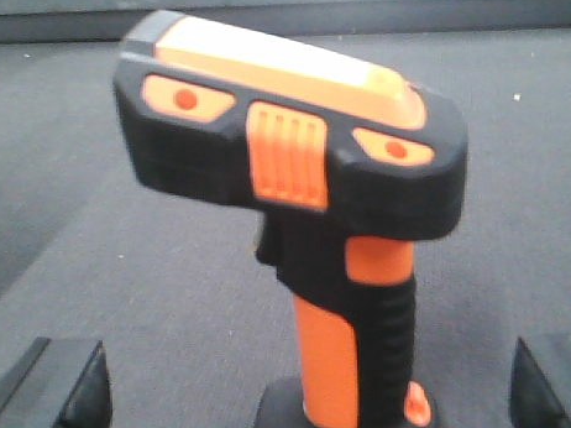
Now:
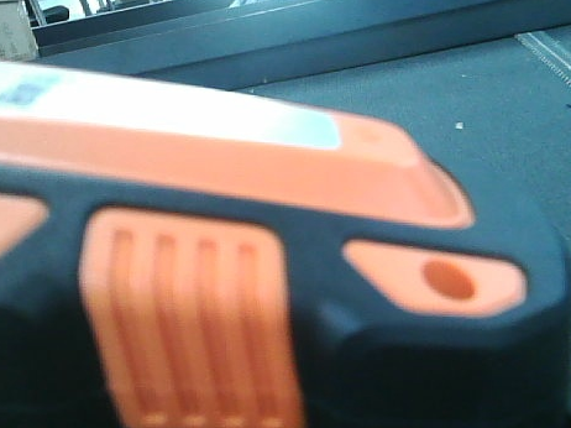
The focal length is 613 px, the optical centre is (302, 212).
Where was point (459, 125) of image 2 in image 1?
[516, 96]
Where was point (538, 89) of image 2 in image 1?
out of view
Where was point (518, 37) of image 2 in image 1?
out of view
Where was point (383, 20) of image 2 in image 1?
out of view
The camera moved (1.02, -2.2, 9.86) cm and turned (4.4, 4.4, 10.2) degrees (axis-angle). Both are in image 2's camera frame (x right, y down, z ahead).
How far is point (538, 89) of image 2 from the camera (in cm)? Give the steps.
Same point in image 1: out of view, so can't triangulate
Depth ≈ 52.5 cm
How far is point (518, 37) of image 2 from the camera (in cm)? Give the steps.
Same point in image 1: out of view, so can't triangulate
Depth ≈ 65.8 cm
